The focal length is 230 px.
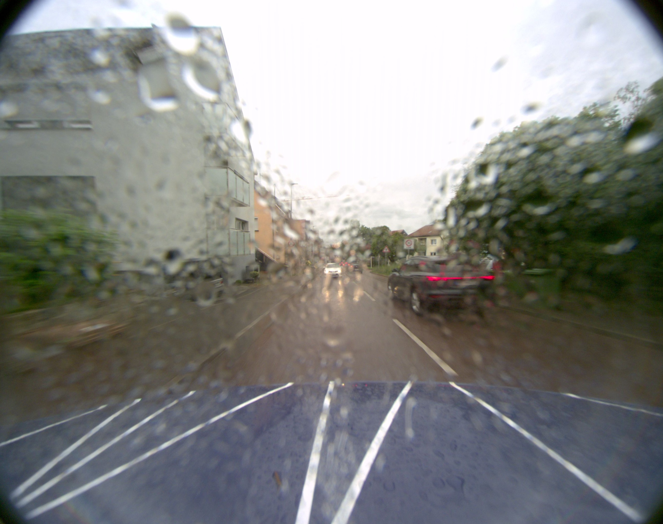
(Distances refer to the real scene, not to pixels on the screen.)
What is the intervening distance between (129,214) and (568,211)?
12.7m

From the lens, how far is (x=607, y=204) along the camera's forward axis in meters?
5.22

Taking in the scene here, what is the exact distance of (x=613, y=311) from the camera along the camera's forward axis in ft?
23.2

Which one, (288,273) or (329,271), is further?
(288,273)

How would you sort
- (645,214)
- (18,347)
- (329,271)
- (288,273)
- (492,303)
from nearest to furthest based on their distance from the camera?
1. (18,347)
2. (492,303)
3. (645,214)
4. (329,271)
5. (288,273)

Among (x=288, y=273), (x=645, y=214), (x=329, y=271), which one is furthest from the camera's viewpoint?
(x=288, y=273)

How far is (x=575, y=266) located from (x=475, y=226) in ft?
17.8

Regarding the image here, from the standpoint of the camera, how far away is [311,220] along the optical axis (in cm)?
6220

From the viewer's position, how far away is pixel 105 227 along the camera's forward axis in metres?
7.22

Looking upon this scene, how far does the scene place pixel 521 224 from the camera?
23.9 ft

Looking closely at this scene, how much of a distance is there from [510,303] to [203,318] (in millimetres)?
7387

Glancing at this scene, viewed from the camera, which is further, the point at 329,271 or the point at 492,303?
the point at 329,271

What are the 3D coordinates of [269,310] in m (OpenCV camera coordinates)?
(-2.14, 1.53, 7.83)

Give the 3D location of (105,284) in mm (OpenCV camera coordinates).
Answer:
(-4023, 347, 4112)

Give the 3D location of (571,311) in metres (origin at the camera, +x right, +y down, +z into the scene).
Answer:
(6.74, 1.32, 6.58)

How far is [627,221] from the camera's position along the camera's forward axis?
21.5 ft

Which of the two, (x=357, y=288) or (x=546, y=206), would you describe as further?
(x=357, y=288)

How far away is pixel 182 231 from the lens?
9060mm

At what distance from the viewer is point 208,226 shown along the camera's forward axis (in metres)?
11.4

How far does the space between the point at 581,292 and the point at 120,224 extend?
1810cm

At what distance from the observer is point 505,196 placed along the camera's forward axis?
275 inches

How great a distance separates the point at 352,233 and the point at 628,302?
197ft

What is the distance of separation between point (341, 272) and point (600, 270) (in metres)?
17.1
